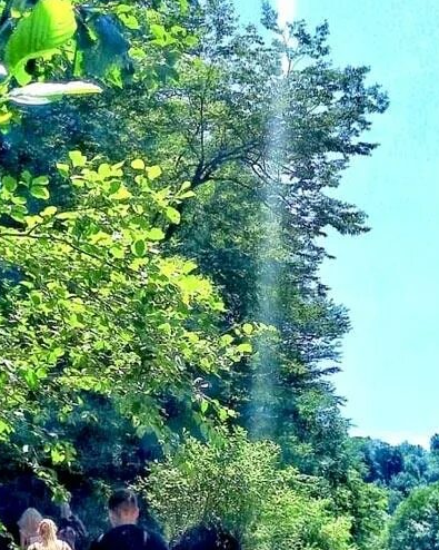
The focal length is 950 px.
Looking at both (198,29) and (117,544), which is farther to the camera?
(198,29)

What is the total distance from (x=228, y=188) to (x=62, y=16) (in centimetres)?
2529

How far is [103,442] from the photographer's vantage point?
68.2 ft

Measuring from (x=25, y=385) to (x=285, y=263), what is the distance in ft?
76.8

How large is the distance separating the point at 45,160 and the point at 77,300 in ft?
44.4

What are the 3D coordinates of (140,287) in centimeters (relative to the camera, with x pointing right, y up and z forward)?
(-36, -6, 447)

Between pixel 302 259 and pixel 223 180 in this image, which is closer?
pixel 223 180

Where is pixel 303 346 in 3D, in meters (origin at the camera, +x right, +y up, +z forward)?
(2.96, -2.52, 33.18)

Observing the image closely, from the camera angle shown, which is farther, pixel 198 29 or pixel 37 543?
pixel 198 29

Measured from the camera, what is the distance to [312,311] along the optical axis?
2892cm

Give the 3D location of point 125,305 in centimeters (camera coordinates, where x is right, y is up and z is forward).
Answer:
(-44, -15, 453)

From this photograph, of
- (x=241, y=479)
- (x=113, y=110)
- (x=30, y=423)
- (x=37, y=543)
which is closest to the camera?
(x=30, y=423)

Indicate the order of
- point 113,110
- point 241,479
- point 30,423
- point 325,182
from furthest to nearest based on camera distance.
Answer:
point 325,182 → point 241,479 → point 113,110 → point 30,423

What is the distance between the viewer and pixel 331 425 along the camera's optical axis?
3529cm

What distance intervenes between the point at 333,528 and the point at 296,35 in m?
24.0

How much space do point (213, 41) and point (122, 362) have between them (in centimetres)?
2449

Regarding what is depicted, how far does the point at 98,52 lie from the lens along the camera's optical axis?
2289mm

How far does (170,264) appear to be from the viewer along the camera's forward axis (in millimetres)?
4562

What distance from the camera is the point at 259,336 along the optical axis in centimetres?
2461

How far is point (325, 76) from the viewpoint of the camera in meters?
29.2

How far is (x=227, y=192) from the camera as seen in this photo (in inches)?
1037

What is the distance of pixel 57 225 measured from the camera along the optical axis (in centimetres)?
463

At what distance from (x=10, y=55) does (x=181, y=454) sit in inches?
180
